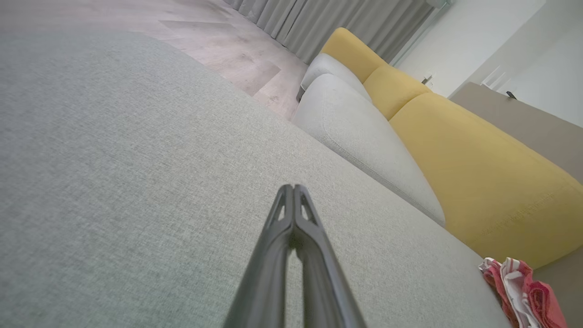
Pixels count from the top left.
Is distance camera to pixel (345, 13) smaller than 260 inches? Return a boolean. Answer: True
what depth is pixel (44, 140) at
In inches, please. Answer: About 5.5 inches.
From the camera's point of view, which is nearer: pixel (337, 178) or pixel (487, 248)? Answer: Pixel (337, 178).
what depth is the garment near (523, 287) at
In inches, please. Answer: About 13.9 inches.
